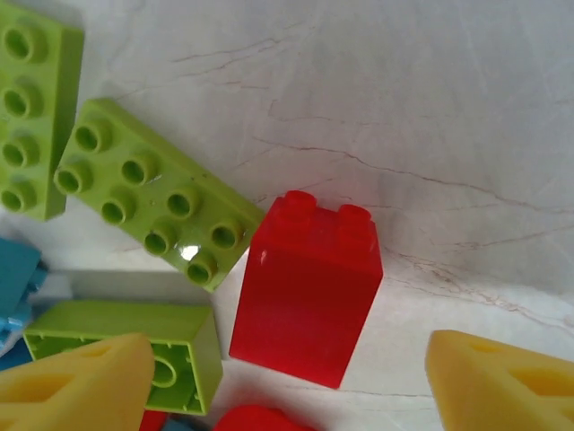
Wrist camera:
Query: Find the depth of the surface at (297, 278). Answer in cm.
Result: About 8.4 cm.
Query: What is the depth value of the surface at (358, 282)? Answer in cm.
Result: About 8.1 cm.
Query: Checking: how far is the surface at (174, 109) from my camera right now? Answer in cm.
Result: About 10.6 cm.
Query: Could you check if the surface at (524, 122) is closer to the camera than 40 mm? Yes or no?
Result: No.
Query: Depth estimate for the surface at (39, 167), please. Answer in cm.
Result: About 11.1 cm.
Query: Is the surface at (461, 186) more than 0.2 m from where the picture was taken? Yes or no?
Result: No.
